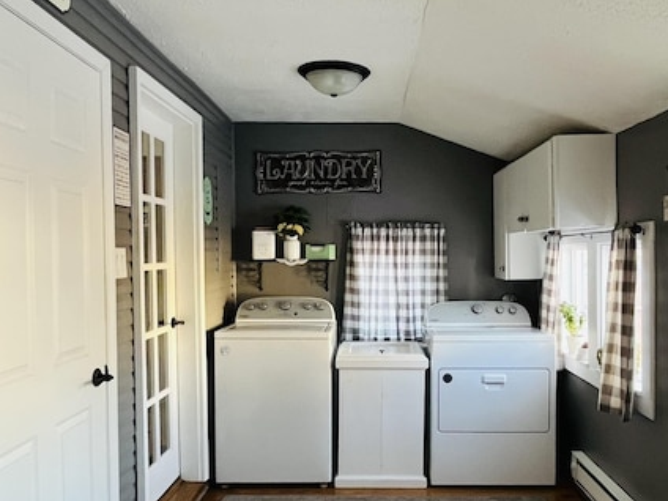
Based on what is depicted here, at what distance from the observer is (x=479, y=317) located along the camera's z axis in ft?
12.9

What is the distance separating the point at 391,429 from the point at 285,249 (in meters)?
1.33

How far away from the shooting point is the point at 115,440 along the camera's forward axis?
7.29 feet

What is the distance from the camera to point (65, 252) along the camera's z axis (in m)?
1.92

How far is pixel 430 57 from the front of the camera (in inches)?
107

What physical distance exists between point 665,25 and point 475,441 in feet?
7.94

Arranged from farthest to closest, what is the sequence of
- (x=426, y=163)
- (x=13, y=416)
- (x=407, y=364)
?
(x=426, y=163)
(x=407, y=364)
(x=13, y=416)

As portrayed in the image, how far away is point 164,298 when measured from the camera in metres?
3.26

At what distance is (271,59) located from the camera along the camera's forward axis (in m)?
2.82

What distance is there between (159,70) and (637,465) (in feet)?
9.19

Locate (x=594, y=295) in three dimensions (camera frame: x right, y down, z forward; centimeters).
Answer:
(142, 24, 316)

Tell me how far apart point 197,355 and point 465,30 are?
2216 mm

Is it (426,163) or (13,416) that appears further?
(426,163)

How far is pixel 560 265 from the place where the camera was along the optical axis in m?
3.51

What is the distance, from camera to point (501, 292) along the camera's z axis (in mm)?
4080

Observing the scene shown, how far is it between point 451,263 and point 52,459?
2.86 meters

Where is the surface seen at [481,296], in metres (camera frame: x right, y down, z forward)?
(1.02, 0.32, 4.09)

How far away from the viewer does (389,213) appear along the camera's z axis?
413cm

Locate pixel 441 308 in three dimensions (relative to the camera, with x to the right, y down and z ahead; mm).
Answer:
(724, 387, 3964)

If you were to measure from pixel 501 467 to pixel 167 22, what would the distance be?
286 cm

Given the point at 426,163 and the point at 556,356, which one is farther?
the point at 426,163

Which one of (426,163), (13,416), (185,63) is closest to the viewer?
(13,416)
